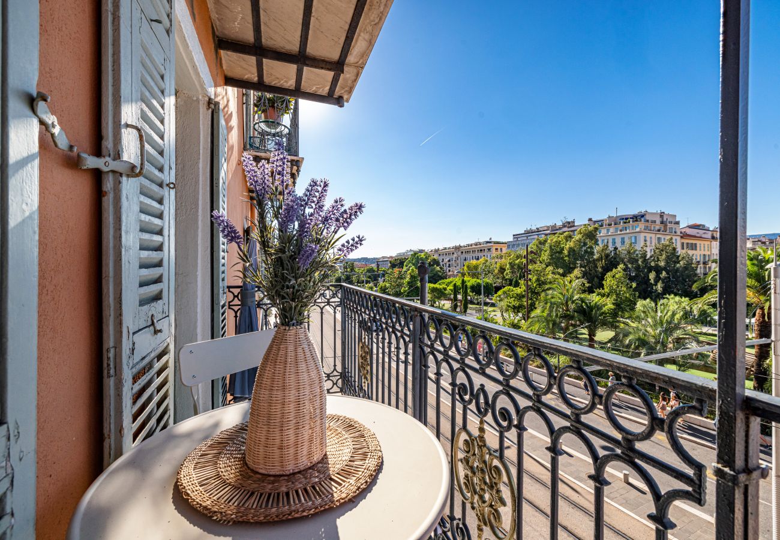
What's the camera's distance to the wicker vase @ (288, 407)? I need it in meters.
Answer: That's 0.722 m.
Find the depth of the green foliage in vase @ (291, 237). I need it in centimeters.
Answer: 74.2 cm from the camera.
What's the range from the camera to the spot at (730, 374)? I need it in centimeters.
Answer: The camera is 55.4 cm from the spot at (730, 374).
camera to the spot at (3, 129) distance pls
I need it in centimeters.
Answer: It's 55.6 cm away.
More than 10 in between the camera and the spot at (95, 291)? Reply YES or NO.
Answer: YES
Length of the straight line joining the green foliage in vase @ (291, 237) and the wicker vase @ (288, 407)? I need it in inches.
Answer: Approximately 12.1 in.
